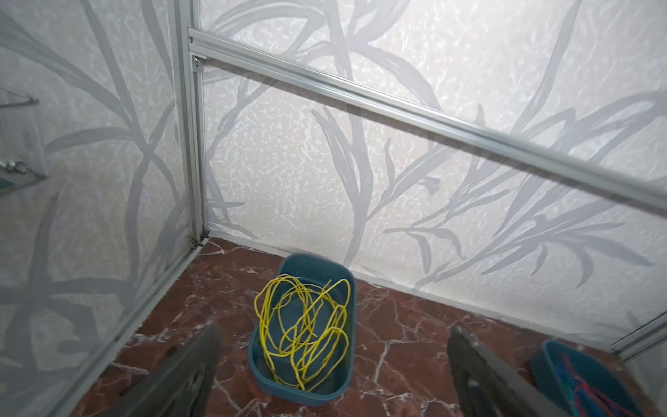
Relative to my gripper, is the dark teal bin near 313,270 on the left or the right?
Hmm, left.
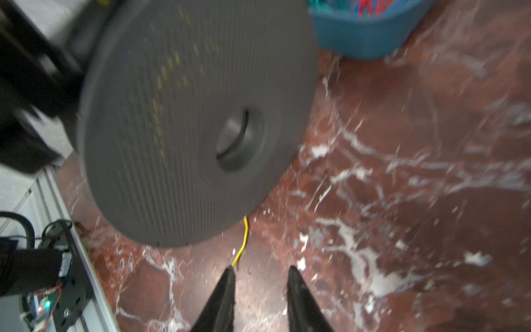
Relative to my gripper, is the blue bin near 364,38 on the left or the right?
Hmm, right.
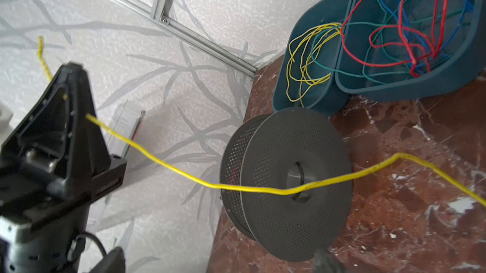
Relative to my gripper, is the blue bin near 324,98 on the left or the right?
Hmm, right.
